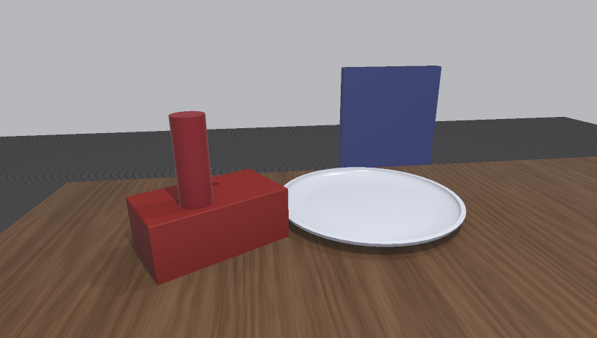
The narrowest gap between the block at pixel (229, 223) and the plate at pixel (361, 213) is 0.4 cm.
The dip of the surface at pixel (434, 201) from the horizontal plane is 14 degrees.
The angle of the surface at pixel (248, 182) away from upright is 90 degrees.
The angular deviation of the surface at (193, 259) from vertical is 0 degrees.
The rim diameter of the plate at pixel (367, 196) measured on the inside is 16.3 cm.
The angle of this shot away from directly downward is 71 degrees.
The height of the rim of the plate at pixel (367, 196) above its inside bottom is 0.9 cm.
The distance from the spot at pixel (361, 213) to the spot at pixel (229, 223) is 12.8 cm.
